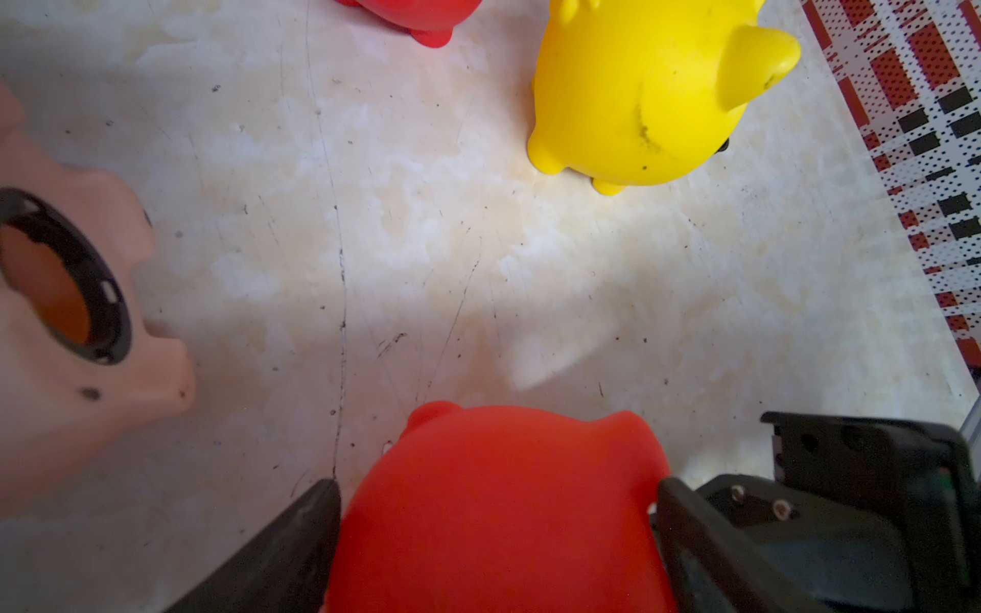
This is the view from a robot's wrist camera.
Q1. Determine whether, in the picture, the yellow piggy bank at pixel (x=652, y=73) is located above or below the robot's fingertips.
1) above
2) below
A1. 1)

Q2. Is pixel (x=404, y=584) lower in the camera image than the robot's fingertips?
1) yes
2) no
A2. 1)

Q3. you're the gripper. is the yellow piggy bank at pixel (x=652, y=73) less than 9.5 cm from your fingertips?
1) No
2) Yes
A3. 1)

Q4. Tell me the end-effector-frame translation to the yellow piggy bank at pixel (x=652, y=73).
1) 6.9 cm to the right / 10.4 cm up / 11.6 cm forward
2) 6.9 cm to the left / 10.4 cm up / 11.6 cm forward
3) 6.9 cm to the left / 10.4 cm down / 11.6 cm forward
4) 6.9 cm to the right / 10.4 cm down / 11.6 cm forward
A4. 1)

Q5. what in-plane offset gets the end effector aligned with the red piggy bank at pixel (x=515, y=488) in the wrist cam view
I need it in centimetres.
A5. 0.5 cm to the right / 1.2 cm up

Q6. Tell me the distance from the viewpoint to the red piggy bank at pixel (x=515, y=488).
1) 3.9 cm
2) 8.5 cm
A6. 2)

